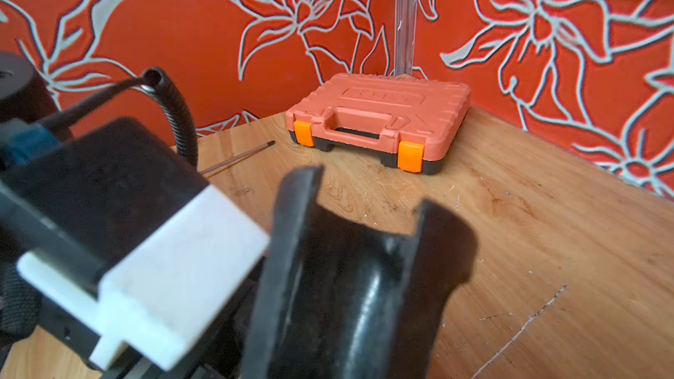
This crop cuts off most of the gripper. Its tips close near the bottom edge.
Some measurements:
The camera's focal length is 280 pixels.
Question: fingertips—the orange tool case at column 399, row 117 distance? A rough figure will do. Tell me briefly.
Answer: Close to 379mm.

